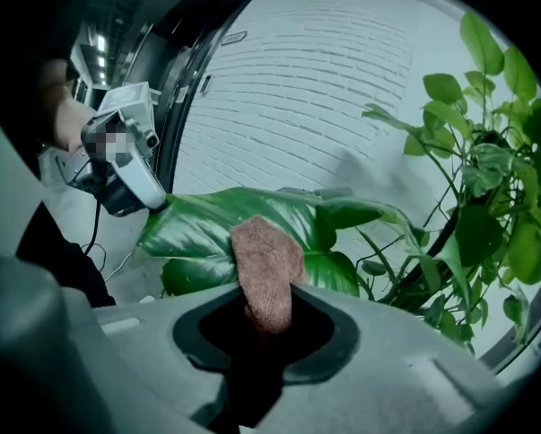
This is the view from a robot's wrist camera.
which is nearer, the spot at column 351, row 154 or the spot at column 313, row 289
The spot at column 313, row 289.
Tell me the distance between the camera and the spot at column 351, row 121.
17.2 inches.
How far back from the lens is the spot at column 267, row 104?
22.6 inches.
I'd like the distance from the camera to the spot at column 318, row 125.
19.7 inches.
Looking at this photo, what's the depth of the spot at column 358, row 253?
21.0 inches.
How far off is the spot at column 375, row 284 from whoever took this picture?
19.9 inches.
